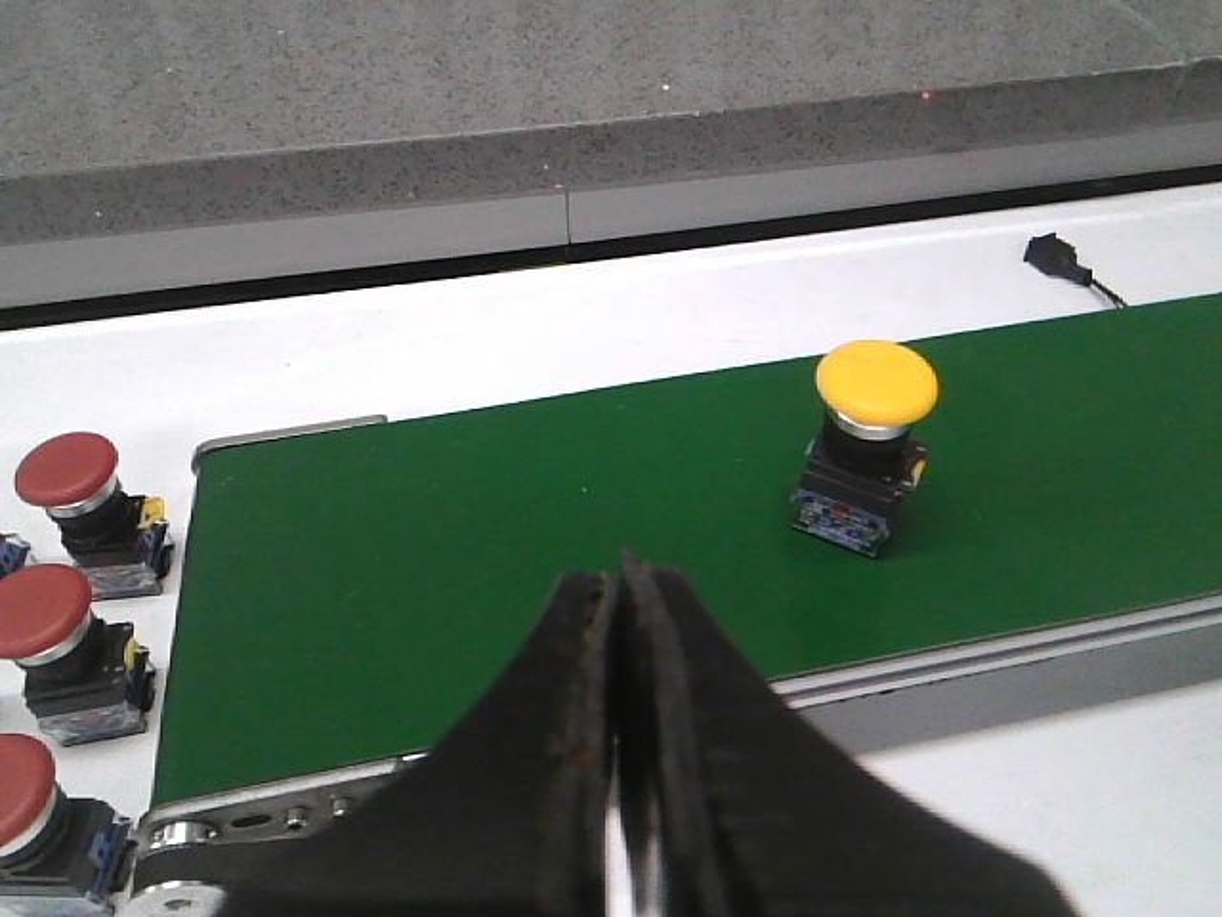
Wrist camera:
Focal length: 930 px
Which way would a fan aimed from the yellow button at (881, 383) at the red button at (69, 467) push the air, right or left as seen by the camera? left
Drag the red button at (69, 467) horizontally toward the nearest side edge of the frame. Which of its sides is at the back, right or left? right
